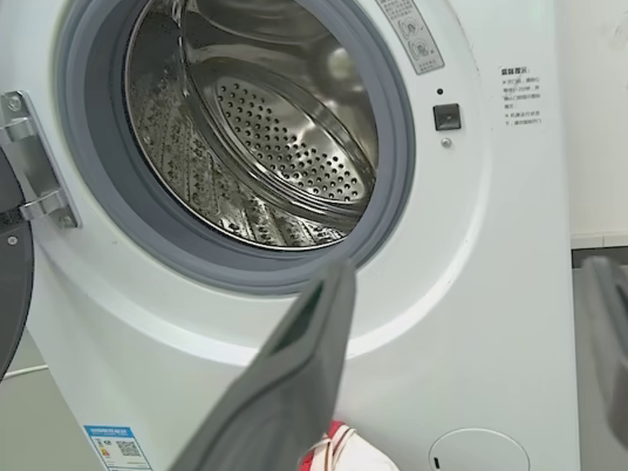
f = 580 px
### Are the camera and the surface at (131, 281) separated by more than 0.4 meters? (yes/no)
Yes.

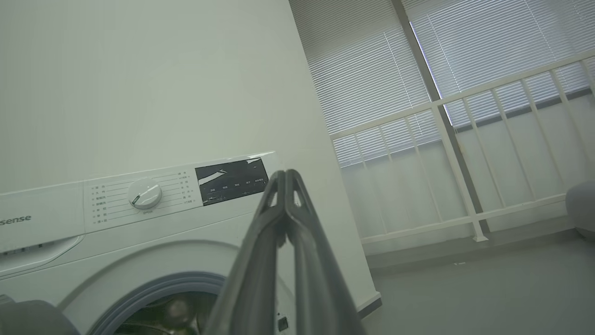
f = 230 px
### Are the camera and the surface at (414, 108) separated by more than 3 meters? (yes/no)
No.

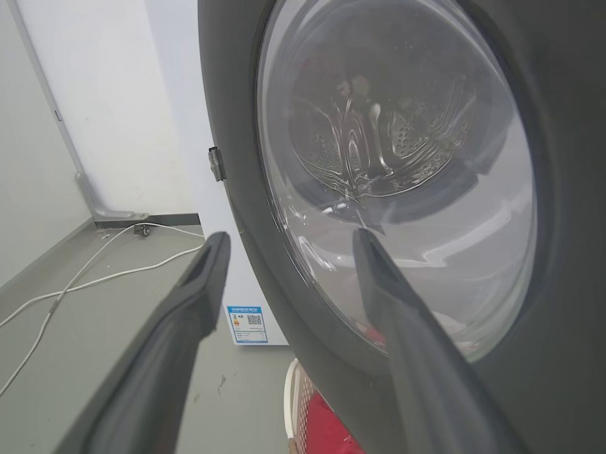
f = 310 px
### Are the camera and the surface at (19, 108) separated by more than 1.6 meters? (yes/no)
No.

